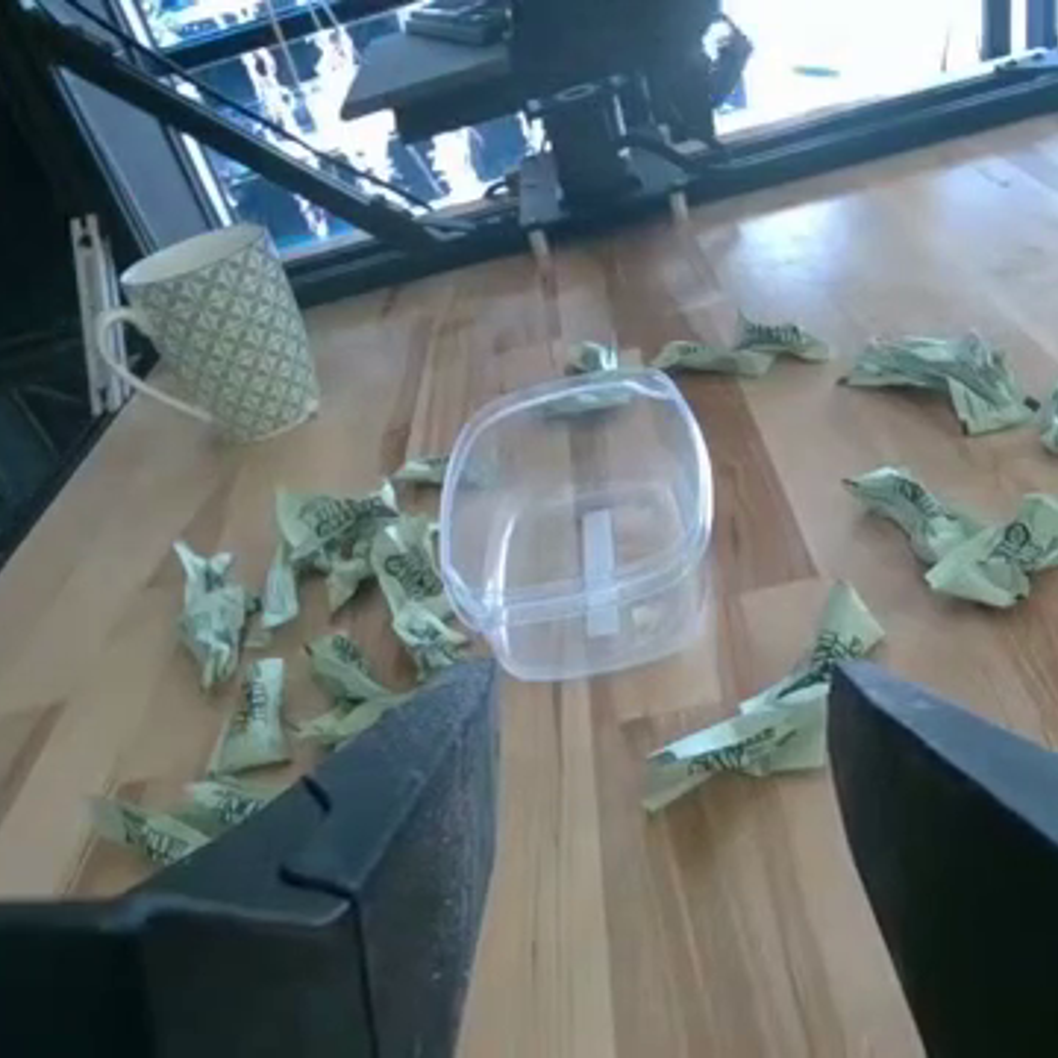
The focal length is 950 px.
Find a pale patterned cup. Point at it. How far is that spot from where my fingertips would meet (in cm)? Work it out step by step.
Where the fingertips would meet: at (670, 695), depth ≈ 10.9 cm
Pale patterned cup: at (233, 330), depth ≈ 50.7 cm
Ahead = object depth - fingertip depth = 50.7 - 10.9 = 39.8 cm
Right of the fingertips ≈ -19.5 cm
Down from the fingertips ≈ -12.7 cm
Distance = √(ahead² + right² + down²) = √(39.8² + (-19.5)² + (-12.7)²) = 46.1 cm
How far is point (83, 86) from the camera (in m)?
0.716
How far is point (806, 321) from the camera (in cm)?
50.5
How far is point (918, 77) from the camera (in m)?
0.737
